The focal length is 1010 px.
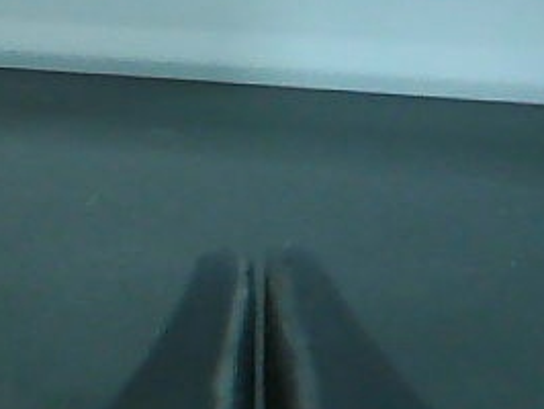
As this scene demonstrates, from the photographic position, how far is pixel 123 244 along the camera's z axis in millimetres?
660

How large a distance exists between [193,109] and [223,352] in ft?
2.736

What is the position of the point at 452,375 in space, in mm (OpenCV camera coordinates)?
(92, 85, 531)

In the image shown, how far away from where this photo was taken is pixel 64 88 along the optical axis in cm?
97.3

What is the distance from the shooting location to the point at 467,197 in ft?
2.433

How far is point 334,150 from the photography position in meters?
0.825

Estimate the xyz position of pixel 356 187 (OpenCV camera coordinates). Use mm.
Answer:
(63, -13, 755)

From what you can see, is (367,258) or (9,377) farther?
(367,258)

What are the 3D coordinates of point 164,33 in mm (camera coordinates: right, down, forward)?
(-106, -169, 988)

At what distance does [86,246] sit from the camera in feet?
2.162

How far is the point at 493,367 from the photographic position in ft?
1.769

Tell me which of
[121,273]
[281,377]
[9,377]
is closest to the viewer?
[281,377]

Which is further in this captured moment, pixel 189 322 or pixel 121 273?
pixel 121 273

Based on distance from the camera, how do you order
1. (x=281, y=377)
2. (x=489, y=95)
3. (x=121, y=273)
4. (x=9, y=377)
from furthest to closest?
(x=489, y=95) > (x=121, y=273) > (x=9, y=377) > (x=281, y=377)

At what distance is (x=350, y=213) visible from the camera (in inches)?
28.07

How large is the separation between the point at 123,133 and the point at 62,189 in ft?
0.411

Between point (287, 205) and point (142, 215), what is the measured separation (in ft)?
0.337

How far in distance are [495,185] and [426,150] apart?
3.26 inches

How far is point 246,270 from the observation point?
0.111 metres

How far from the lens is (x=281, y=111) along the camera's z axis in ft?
3.006

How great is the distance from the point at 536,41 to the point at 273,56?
248mm

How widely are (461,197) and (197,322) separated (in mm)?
658

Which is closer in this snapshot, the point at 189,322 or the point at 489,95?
the point at 189,322
